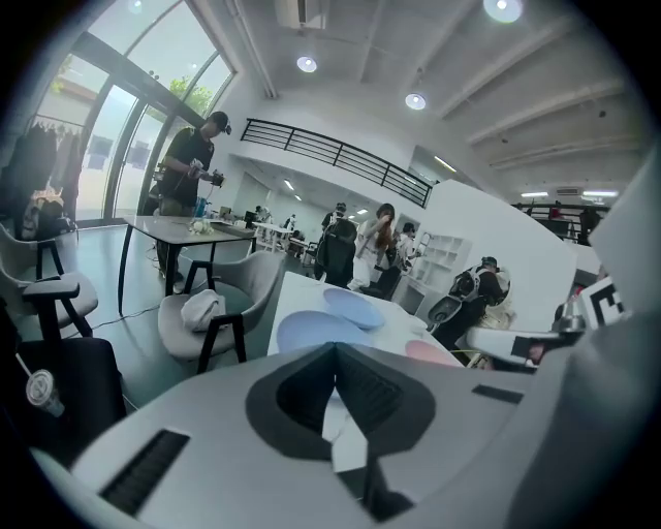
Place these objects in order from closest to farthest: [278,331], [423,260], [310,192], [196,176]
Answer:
[278,331] < [196,176] < [423,260] < [310,192]

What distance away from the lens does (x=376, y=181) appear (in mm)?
4071

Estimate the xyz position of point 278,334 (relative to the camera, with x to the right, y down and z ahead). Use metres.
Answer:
(-0.103, 0.134, 0.284)

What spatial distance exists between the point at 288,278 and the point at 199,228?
71.8 cm

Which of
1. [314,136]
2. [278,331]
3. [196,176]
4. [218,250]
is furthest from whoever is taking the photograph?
[314,136]

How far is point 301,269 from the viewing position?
11.711 ft

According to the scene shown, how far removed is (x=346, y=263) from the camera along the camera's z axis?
1.223 m

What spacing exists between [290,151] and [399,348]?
4.990 meters

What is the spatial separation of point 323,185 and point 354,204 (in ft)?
4.177

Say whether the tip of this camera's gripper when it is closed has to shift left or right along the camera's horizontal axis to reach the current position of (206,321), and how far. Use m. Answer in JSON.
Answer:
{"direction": "left", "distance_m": 0.514}

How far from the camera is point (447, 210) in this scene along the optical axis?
3.107m

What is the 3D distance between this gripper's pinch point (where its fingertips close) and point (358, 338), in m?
0.318

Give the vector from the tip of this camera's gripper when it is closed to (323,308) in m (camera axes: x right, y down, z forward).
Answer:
(-0.031, 0.093, 0.417)

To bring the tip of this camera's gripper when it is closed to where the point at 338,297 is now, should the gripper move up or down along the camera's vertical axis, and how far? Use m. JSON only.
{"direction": "down", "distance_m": 0.076}

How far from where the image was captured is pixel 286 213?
19.192 feet

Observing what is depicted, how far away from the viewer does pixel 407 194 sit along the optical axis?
13.943 ft

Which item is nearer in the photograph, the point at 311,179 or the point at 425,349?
the point at 425,349

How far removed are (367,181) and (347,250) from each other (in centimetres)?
367.0

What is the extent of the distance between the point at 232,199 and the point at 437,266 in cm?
640.5

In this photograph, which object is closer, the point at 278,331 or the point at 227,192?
the point at 278,331

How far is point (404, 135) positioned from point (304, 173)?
11.039 feet

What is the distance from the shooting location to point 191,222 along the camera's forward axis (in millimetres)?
904

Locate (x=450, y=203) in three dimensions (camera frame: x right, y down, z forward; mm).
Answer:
(2864, -1506, 3030)

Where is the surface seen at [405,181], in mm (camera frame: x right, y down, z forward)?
(2273, -2583, 4140)

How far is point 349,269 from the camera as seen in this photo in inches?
49.04

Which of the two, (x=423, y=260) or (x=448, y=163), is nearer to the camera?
(x=423, y=260)

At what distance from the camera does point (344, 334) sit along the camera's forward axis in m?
0.402
